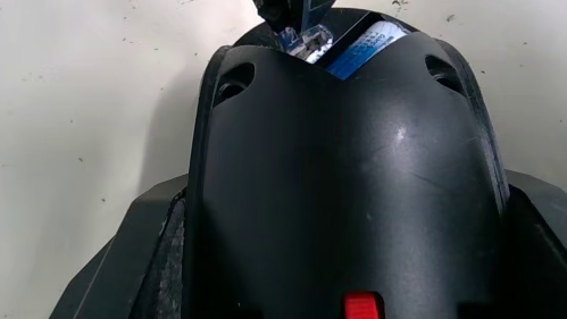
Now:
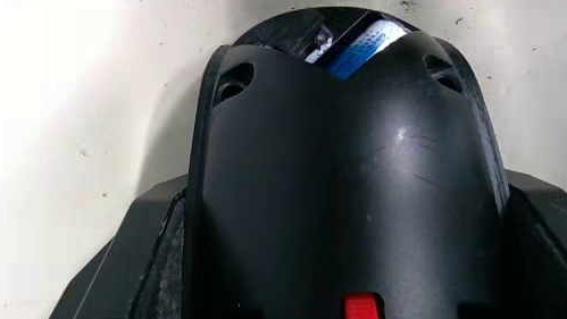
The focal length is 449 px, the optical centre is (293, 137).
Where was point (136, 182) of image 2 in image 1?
[136, 183]
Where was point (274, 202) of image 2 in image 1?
[277, 195]
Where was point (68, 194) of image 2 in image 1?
[67, 200]
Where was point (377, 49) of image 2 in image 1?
moved
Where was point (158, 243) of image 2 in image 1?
on the gripper
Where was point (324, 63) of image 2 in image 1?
moved
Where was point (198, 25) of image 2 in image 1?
[192, 29]
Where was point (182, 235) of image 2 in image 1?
on the gripper
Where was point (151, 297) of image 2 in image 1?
on the gripper
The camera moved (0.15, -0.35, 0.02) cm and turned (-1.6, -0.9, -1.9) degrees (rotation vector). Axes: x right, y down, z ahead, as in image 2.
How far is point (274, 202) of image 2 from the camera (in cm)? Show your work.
In image 1: (277, 195)
Lens distortion: small
Corrected for the turn = (277, 195) rotated by (1.6, 0.9, 1.9) degrees = (282, 182)
Parallax in y = 182 − 202 = -20 px
Pixels from centre = 182 − 137 = 45 px
Depth = (focal length × move down − pixels from centre × move ahead) ÷ parallax = (449 × (-0.35) − 45 × 0.02) ÷ (-20) = (-157.15 − 0.9) ÷ (-20) = -158.05 ÷ (-20) = 7.9 cm
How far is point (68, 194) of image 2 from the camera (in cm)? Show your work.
In image 1: (67, 200)
Lens distortion: small
Corrected for the turn = (67, 200) rotated by (1.6, 0.9, 1.9) degrees = (75, 180)
Parallax in y = 180 − 194 = -14 px
Pixels from centre = 180 − 137 = 43 px
Depth = (focal length × move down − pixels from centre × move ahead) ÷ parallax = (449 × (-0.35) − 43 × 0.02) ÷ (-14) = (-157.15 − 0.86) ÷ (-14) = -158.01 ÷ (-14) = 11.3 cm
